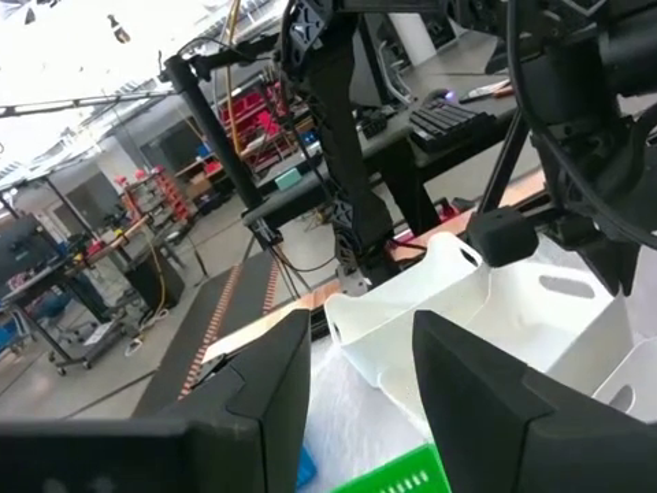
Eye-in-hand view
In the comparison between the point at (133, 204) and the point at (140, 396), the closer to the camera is the point at (140, 396).
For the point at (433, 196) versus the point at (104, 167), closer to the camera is the point at (433, 196).
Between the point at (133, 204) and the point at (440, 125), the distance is fifteen feet.
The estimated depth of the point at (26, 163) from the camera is fifteen feet.
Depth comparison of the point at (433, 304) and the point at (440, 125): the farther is the point at (440, 125).
